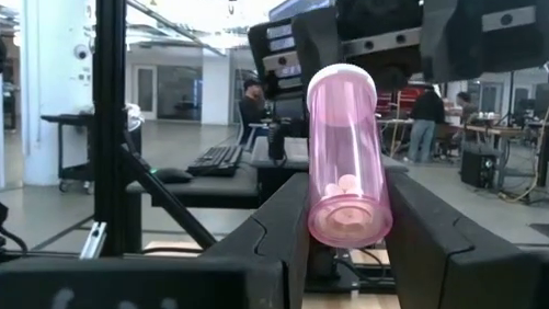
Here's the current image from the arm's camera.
Ignore everything else; how wide is the pink bottle located at (x=347, y=158) in inches? Approximately 0.8 inches.
how far away is the pink bottle located at (x=347, y=158) from the camera in this shot
(Unit: inches) Approximately 3.9 inches.
